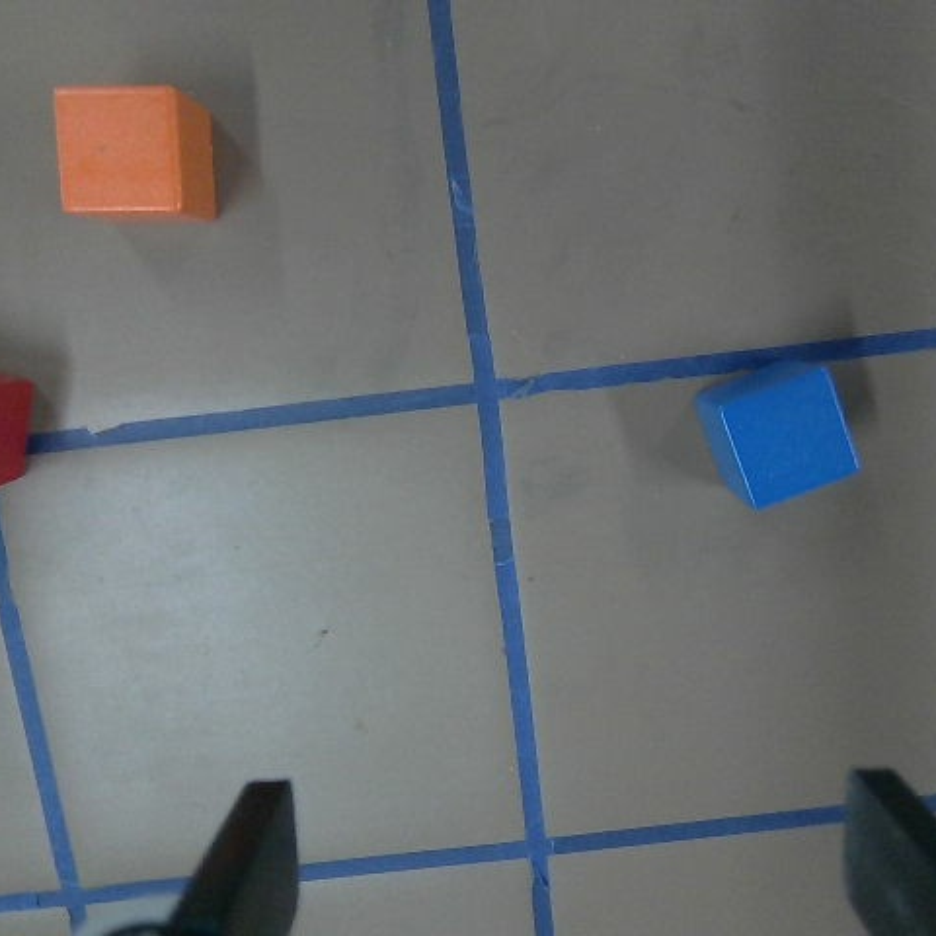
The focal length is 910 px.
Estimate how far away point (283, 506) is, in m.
0.438
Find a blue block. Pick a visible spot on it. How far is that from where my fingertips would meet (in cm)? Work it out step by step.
Where the fingertips would meet: at (564, 794), depth ≈ 16.0 cm
Blue block: at (773, 424), depth ≈ 38.3 cm
Forward = object depth - fingertip depth = 38.3 - 16.0 = 22.3 cm
Right of the fingertips ≈ 10.5 cm
Down from the fingertips ≈ -7.6 cm
Straight-line distance = sqrt(forward^2 + right^2 + down^2) = sqrt(22.3^2 + 10.5^2 + (-7.6)^2) = 25.8 cm
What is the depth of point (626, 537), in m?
0.442
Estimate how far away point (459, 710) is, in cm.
45.7
